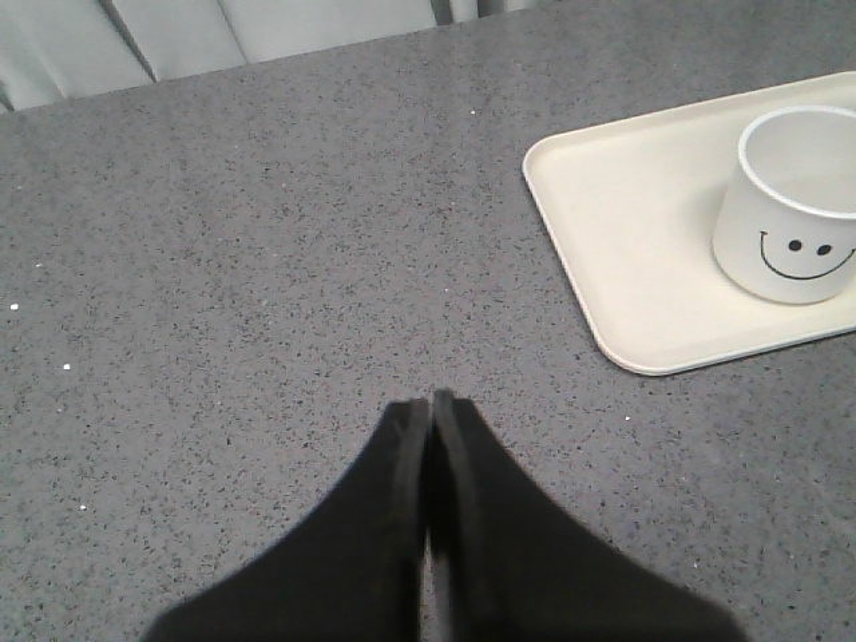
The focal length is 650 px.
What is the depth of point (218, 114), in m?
0.602
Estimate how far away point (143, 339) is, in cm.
45.9
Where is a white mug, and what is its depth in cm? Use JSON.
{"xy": [785, 224], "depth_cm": 36.9}
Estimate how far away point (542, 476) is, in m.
0.371
